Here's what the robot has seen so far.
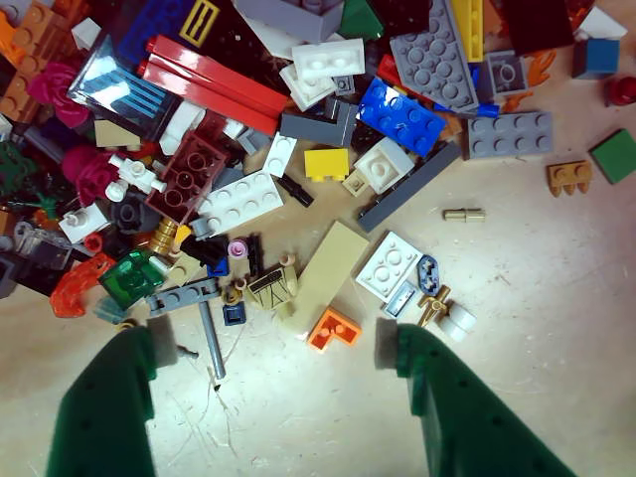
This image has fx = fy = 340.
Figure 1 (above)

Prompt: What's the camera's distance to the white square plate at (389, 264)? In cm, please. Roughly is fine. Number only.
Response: 23

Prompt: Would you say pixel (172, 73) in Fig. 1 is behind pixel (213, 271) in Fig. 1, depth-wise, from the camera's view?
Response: no

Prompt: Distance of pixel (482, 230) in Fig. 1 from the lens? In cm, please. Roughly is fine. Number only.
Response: 23

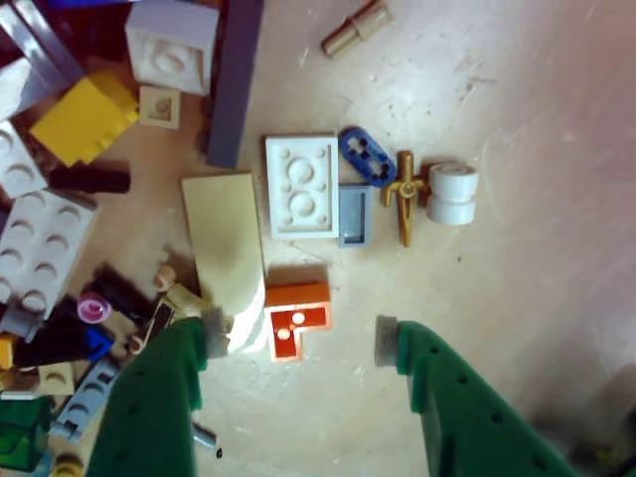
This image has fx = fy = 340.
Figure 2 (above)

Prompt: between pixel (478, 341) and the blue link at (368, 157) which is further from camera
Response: pixel (478, 341)

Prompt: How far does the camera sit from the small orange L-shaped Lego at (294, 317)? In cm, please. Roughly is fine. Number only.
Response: 16

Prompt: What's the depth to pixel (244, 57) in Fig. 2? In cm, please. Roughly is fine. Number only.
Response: 13

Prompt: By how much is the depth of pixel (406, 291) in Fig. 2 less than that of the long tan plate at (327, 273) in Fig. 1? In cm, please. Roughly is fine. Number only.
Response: 5

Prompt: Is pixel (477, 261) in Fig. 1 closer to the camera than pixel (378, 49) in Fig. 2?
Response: no

